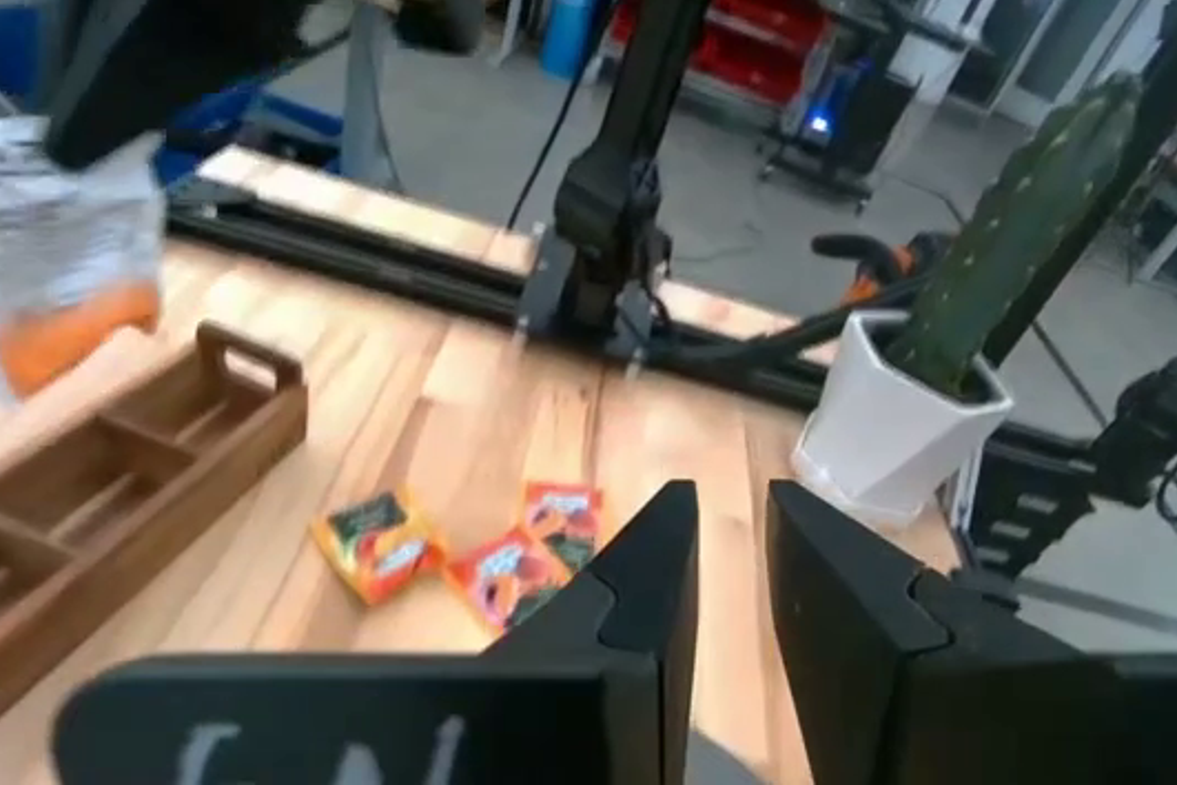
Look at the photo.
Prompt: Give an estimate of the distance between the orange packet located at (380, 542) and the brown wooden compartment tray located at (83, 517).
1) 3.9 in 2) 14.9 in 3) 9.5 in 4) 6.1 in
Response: 4

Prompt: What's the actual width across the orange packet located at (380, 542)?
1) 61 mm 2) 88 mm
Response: 1

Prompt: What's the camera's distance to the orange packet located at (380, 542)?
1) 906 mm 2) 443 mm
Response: 2

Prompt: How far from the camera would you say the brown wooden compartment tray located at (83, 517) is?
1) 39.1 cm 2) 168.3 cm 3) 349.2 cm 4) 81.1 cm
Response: 1

